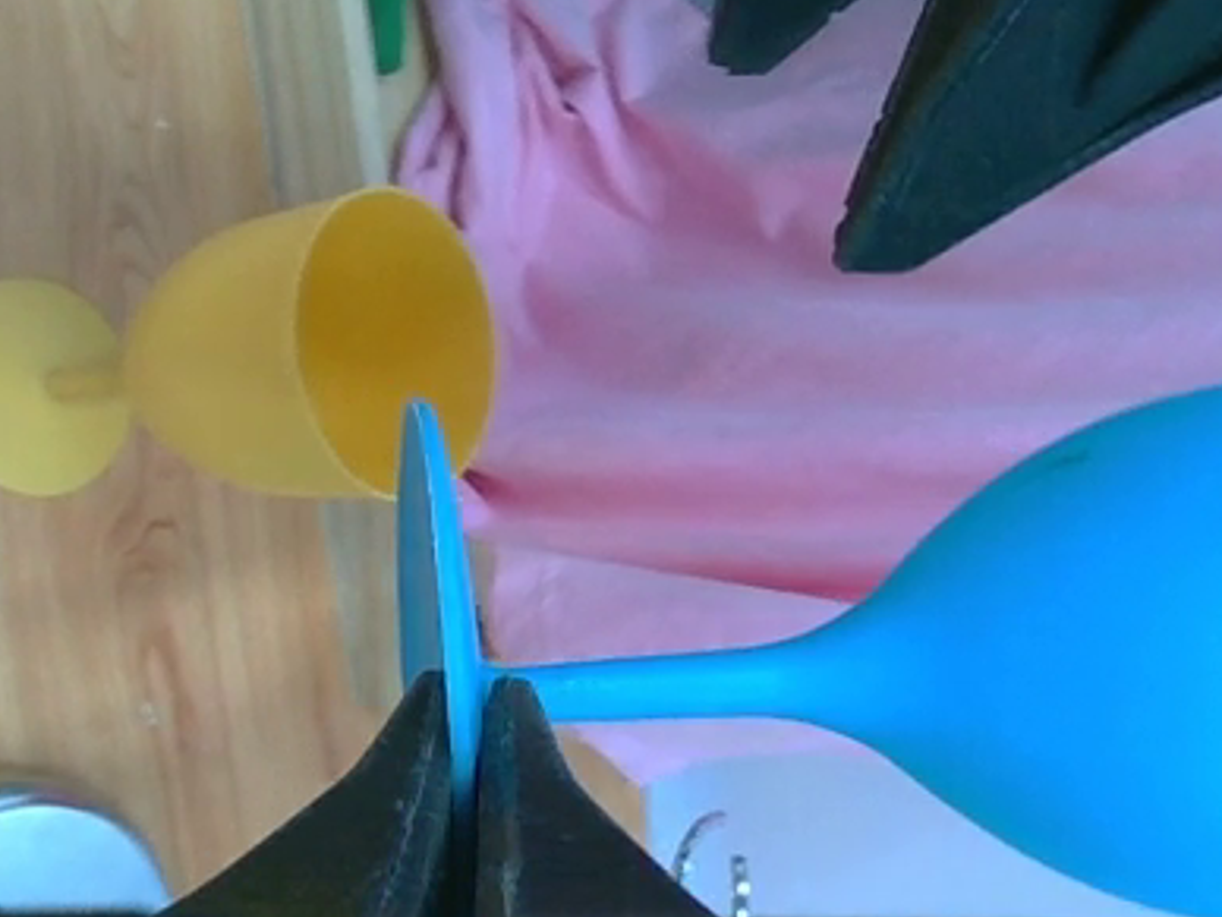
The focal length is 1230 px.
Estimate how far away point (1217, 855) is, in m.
0.144
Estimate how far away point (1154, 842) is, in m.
0.146
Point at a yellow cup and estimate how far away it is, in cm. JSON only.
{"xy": [275, 357], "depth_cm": 29.8}
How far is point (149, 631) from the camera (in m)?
0.461
